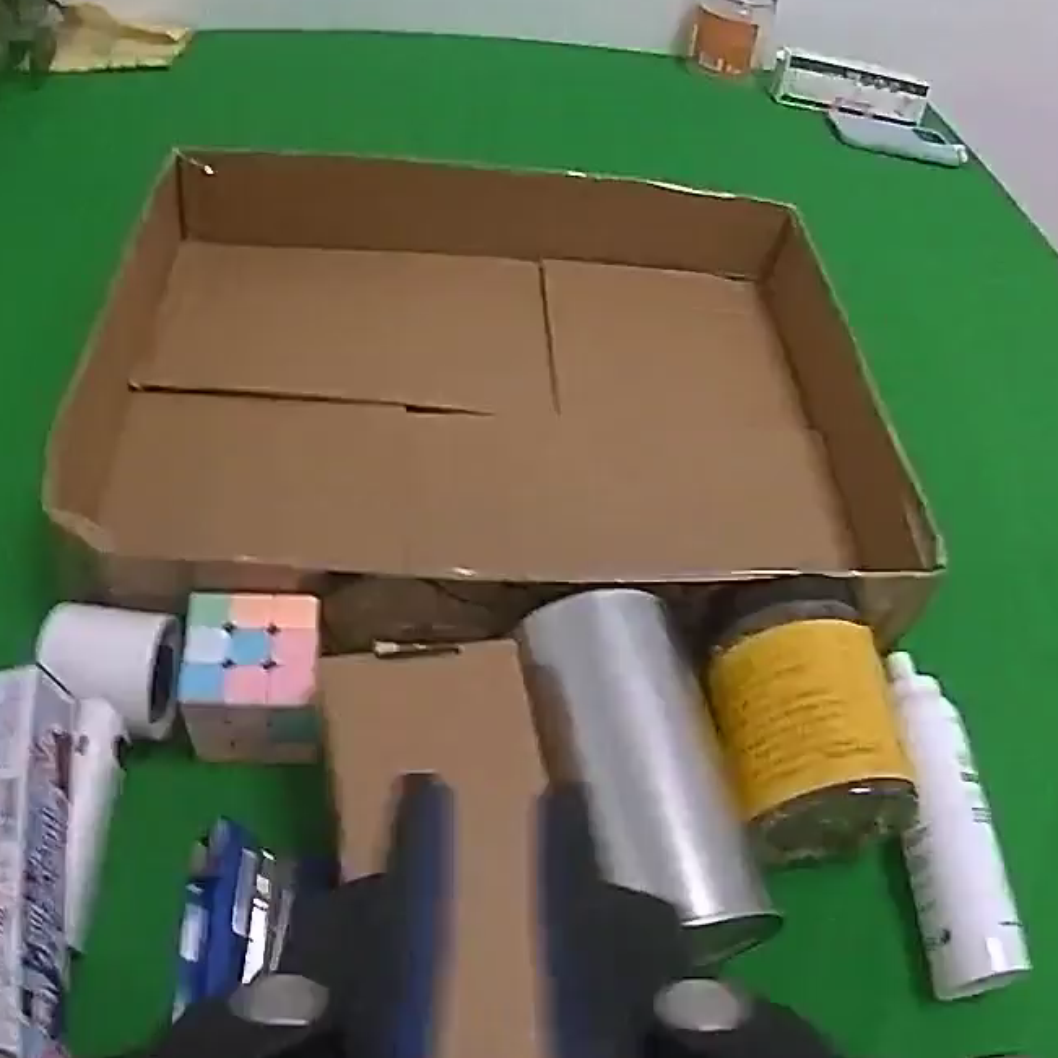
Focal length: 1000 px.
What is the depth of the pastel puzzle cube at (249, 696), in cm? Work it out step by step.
Actual size: about 7.1 cm
Edges: (249, 594), (249, 763)
Apparent size = 763 - 594 = 169 px
Depth = focal length * actual size / apparent size = 1000 * 7.1 / 169 = 42.0 cm
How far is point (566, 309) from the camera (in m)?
0.63
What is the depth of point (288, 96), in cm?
88.8
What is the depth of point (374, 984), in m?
0.08
